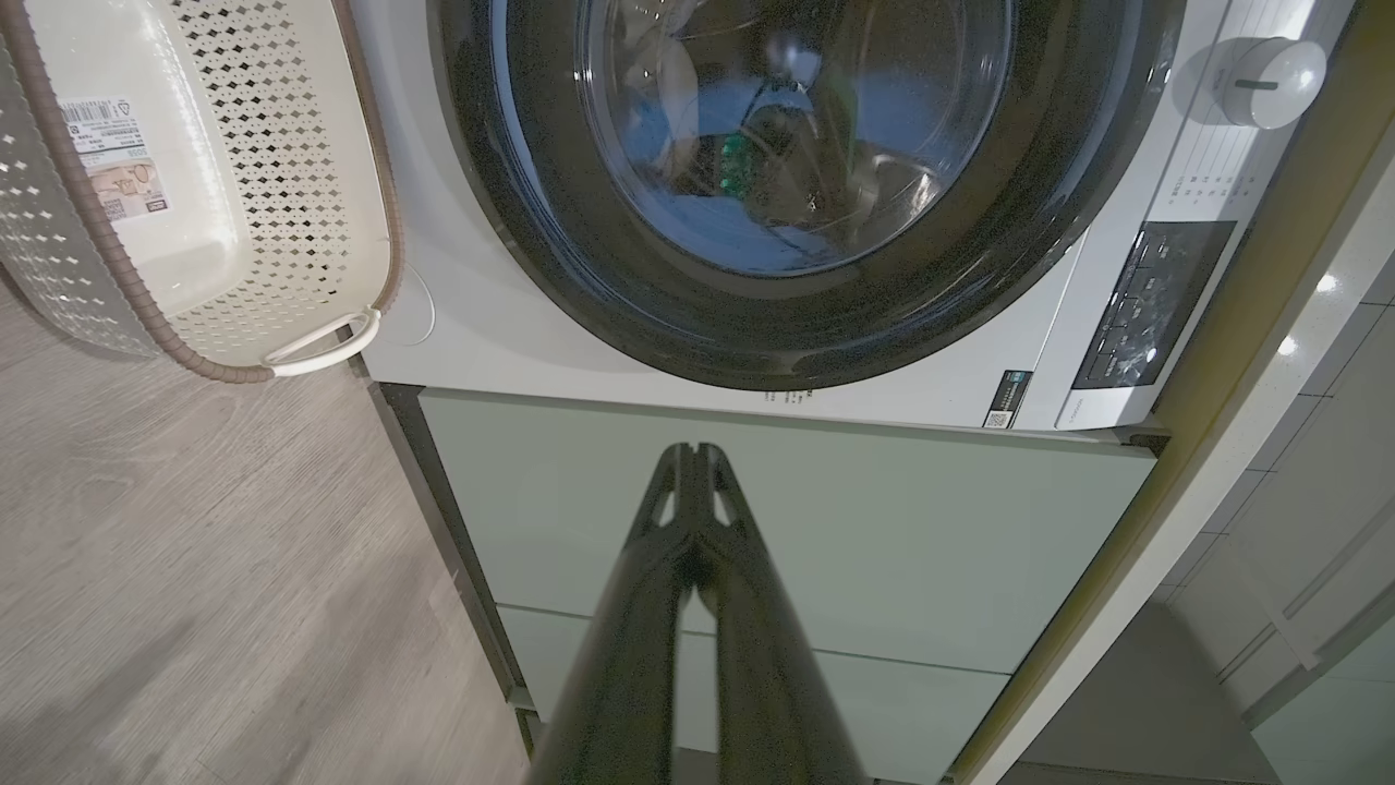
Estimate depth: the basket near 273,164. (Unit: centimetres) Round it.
~45 cm
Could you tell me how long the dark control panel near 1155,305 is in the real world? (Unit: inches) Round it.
~6 in
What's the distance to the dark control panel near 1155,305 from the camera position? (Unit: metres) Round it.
~0.42 m
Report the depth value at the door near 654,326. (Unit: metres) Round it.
~0.46 m
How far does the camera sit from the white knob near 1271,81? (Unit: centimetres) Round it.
~32 cm
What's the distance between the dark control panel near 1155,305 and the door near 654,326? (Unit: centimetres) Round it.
~41 cm
